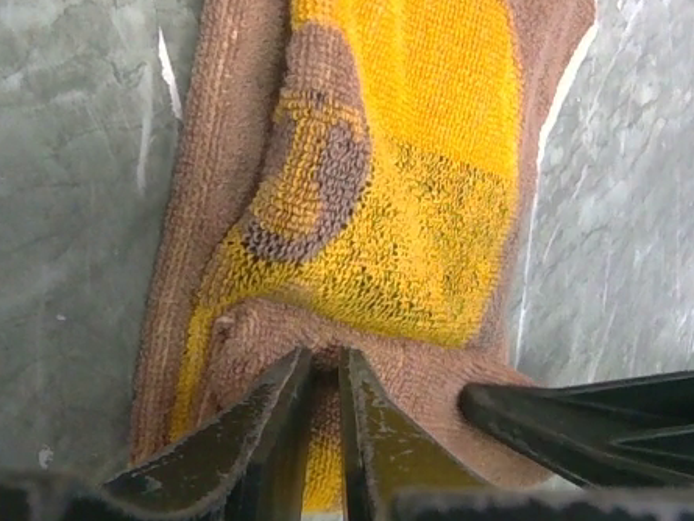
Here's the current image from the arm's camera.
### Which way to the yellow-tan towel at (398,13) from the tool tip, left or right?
right

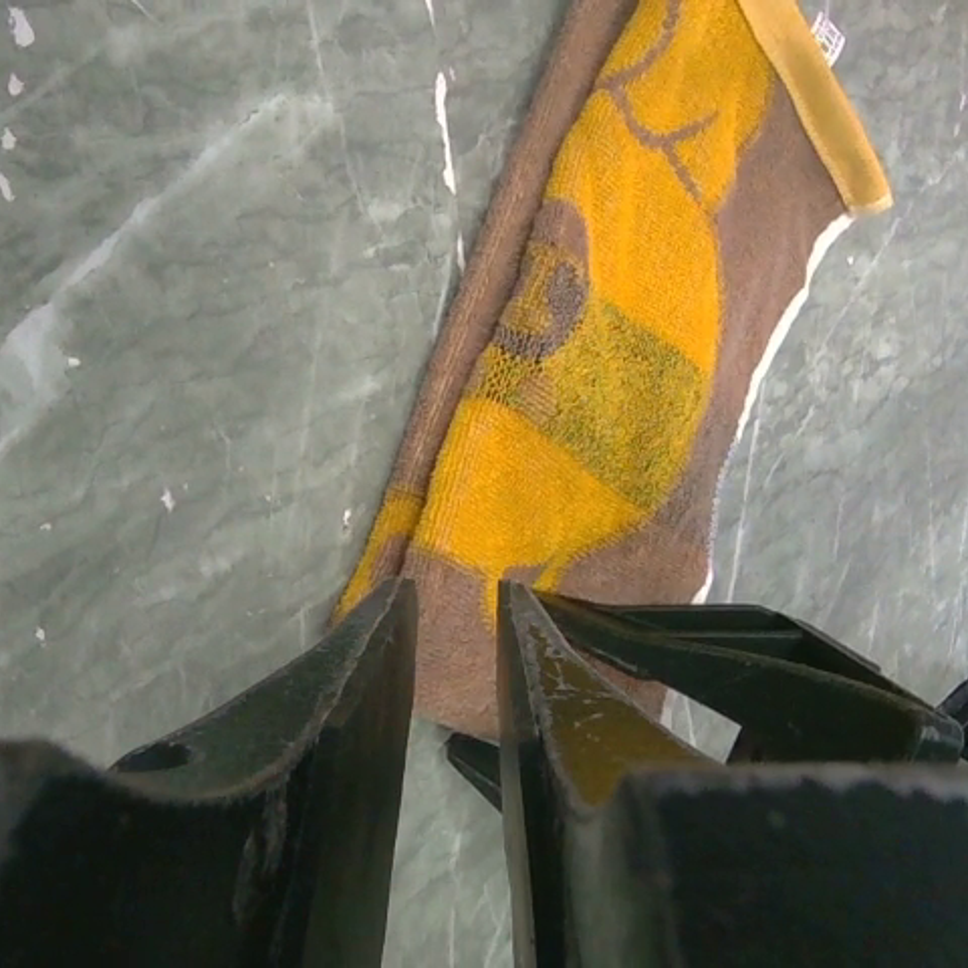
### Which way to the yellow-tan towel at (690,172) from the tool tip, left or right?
right

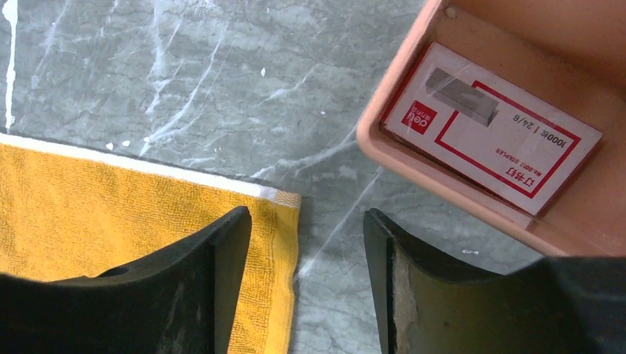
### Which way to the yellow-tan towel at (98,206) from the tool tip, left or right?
left

